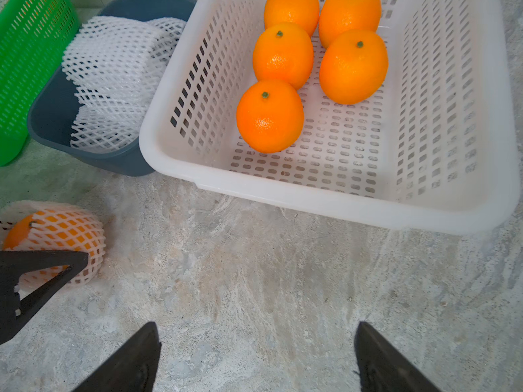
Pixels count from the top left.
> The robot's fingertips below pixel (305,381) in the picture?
No.
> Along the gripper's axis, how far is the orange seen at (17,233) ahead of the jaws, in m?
The forward distance from the fingertips along the tool axis to the orange seen at (17,233) is 0.125 meters.
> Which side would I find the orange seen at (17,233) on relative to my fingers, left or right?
Aligning the TCP with the orange seen at (17,233) requires a shift to the left.
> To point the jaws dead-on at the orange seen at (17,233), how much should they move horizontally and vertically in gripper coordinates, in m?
The sideways and vertical offset from the gripper's axis to the orange seen at (17,233) is 0.239 meters to the left and 0.038 meters down.
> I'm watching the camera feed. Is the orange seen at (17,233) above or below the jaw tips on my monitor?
The orange seen at (17,233) appears above the jaw tips in the 2D image.
